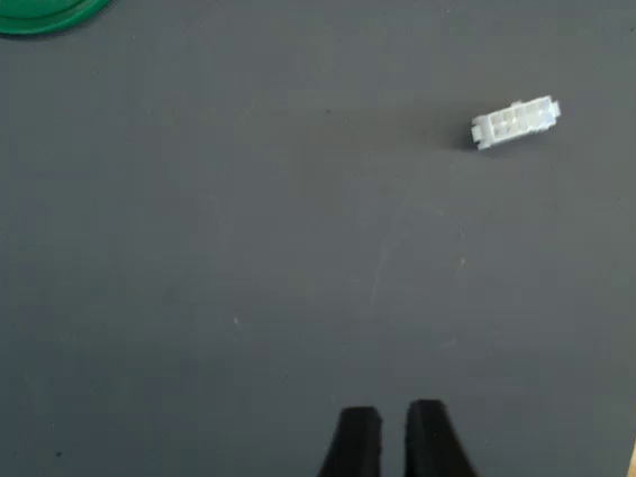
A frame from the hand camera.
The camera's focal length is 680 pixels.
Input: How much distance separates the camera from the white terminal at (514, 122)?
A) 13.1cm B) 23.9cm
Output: B) 23.9cm
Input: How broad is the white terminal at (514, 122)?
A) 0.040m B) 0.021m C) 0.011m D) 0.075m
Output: C) 0.011m
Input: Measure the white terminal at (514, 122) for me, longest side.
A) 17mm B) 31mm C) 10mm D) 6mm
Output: B) 31mm
